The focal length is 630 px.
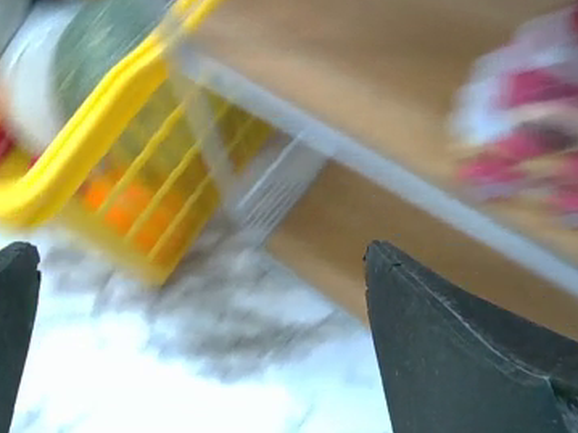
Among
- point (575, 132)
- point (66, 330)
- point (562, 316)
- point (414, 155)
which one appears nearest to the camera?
point (575, 132)

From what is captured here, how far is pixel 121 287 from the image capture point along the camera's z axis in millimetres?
483

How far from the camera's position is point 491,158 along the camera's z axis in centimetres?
19.0

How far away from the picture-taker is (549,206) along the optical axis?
0.20m

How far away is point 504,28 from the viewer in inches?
9.28

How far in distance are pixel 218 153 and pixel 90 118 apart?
0.10 metres

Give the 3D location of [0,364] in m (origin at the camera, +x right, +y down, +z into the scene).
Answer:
(-0.056, 0.029, 0.120)

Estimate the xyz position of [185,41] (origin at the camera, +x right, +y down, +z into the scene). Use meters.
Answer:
(-0.043, -0.072, 0.253)

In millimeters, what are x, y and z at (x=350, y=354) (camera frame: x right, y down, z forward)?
(41, 94, 446)

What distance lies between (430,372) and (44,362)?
42.5 centimetres

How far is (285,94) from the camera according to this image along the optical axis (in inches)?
9.35

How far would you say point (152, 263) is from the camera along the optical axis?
16.72 inches

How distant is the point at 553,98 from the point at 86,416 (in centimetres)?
39.3

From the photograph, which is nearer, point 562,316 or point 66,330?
point 562,316

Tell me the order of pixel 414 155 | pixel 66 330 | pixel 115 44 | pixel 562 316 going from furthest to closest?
pixel 66 330
pixel 562 316
pixel 115 44
pixel 414 155

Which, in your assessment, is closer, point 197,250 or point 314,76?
point 314,76

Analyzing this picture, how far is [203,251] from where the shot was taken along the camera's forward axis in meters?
0.49

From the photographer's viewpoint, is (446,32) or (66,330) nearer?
(446,32)

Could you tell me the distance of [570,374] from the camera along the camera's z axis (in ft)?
0.25

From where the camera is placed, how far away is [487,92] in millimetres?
186

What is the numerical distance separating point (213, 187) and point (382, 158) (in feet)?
0.80

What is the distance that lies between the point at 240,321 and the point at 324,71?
0.865 feet

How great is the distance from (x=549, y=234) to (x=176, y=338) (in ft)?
1.04
